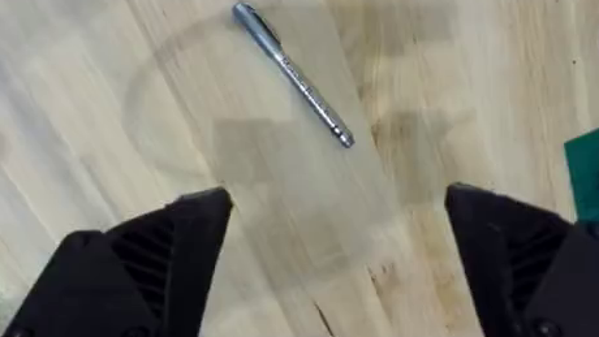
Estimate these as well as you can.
Q1. How far back from the lens is the surface at <42, 217>? [inches] A rough figure will do.
A1. Roughly 16 in from the viewpoint.

Q2. Which one is more in the foreground, the surface at <43, 17> or the surface at <487, 172>?
A2. The surface at <43, 17> is closer.

Q3. Based on this photo, what's the distance between the surface at <487, 172> and the surface at <90, 212>? [inches] A rough figure will do.
A3. About 14 in apart.

Q4. Estimate the distance from the camera to the surface at <93, 61>. [inches] A rough figure will do.
A4. I'd say 14 in.

Q5. I'm wondering how far the surface at <93, 61> is from the surface at <64, 80>. [inches] A rough figure will do.
A5. I get 1 in.

Q6. What's the range from the camera to the surface at <90, 212>? [inches] A rough figure will do.
A6. It's about 16 in away.

Q7. How far from the camera would you say the surface at <555, 13> is? [inches] A rough figure will do.
A7. Roughly 15 in.

